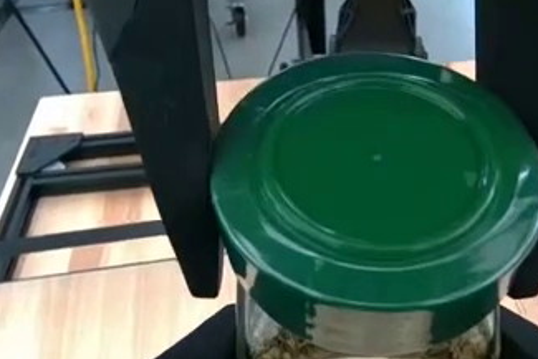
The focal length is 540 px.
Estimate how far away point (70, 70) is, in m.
2.080
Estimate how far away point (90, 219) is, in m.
0.545
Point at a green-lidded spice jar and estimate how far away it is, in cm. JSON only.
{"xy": [374, 202], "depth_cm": 6.7}
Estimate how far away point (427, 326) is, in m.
0.065
